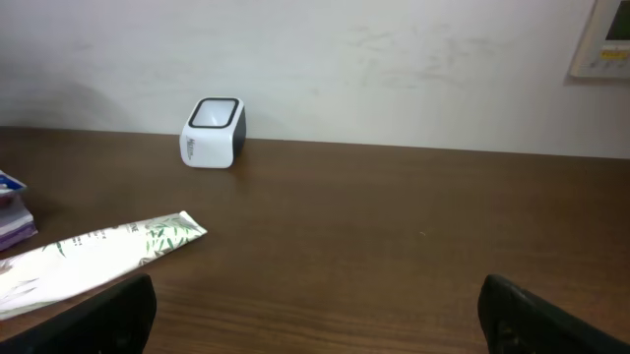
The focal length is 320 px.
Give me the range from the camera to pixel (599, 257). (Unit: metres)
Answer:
0.352 m
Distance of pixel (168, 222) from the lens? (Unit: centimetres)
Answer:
35.8 cm
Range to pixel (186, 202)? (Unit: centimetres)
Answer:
44.7 cm
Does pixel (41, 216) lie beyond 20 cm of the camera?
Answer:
yes
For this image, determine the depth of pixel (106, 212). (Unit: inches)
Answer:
16.7 in
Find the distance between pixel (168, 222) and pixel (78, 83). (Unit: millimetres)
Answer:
493 mm
